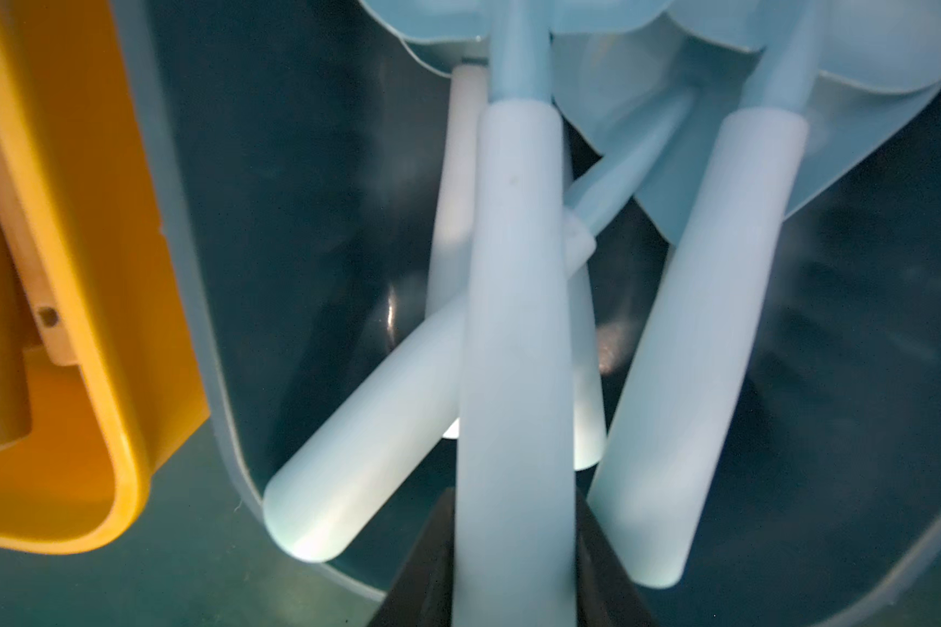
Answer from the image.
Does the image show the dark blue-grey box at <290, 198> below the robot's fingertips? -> no
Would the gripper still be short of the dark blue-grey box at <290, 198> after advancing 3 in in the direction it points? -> no
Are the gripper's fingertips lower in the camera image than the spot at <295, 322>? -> yes
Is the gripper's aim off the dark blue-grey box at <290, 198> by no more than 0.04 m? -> no
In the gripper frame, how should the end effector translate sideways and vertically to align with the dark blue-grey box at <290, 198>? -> left by 2.2 in, up by 2.8 in
